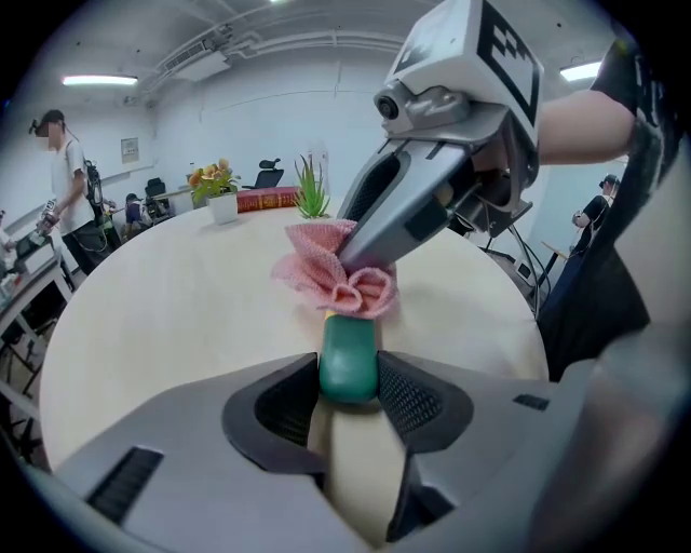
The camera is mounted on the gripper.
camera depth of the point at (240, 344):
118mm.
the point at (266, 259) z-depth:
227mm.
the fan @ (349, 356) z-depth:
105mm.
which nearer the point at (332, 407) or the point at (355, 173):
The point at (332, 407).
